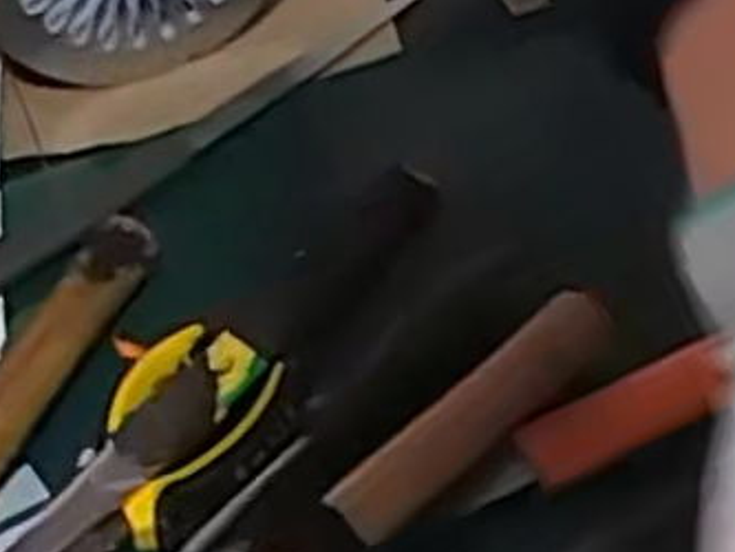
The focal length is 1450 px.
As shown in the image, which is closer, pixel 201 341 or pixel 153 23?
pixel 201 341

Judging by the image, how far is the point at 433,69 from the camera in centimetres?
67.1

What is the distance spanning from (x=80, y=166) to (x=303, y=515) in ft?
0.780

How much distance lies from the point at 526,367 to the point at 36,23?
0.936 feet

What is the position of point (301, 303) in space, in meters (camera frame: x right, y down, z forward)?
(-0.025, 0.010, 0.543)

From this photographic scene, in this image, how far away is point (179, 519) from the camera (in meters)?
0.470

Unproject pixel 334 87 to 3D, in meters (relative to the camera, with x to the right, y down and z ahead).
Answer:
(-0.016, -0.087, 0.668)

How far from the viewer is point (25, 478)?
51.1 centimetres

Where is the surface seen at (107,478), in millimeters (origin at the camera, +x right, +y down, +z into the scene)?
(-87, 67, 474)

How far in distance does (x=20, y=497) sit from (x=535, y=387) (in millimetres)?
187

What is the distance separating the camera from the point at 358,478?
1.518 feet

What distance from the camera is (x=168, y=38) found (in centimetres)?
68.1

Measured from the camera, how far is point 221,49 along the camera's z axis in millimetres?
700

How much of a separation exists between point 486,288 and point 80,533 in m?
0.174

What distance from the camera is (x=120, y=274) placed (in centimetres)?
54.5

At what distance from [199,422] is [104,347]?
0.180 ft

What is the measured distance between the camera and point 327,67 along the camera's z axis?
680 mm

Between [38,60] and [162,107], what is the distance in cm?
7.3

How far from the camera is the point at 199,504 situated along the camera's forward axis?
1.558 ft

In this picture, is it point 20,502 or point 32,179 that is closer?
point 20,502
